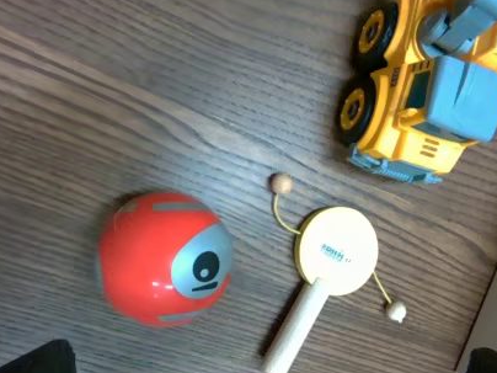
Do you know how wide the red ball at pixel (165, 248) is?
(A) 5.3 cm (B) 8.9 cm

A

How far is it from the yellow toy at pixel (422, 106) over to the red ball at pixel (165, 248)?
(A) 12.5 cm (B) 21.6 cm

A

